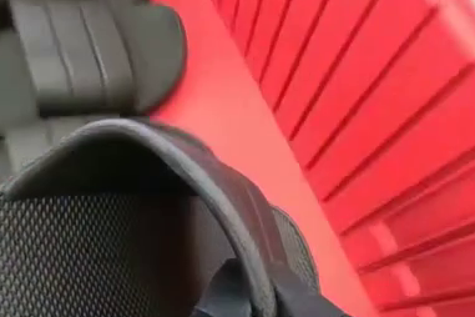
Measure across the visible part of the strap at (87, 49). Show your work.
Actual span: about 7.4 cm
Edge pixels: (28, 65), (122, 40)
Apparent span = sqrt((122 - 28)^2 + (65 - 40)^2) = 97 px
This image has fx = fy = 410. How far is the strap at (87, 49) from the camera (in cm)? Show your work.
Distance = focal length * actual span / apparent span = 410 * 7.4 / 97 = 31.3 cm
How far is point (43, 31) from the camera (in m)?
0.30
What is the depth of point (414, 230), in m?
0.26
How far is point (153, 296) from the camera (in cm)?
15.9
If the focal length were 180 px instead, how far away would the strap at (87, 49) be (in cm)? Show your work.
Distance = focal length * actual span / apparent span = 180 * 7.4 / 97 = 13.7 cm
